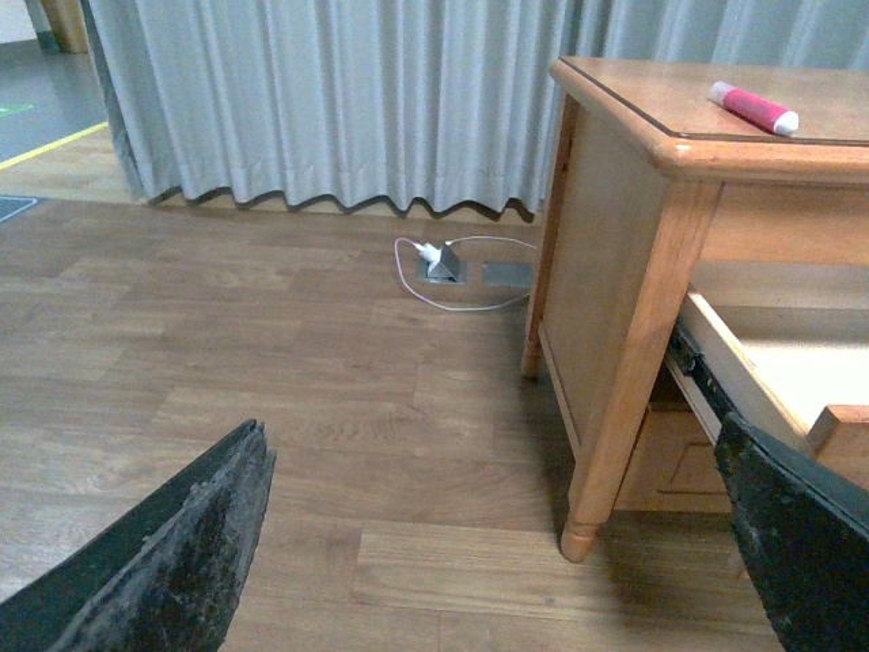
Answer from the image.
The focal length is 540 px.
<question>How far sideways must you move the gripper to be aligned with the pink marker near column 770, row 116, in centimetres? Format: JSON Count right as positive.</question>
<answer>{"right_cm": 22.2}</answer>
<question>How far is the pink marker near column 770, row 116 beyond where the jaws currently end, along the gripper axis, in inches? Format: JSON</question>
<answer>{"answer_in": 12.4}</answer>
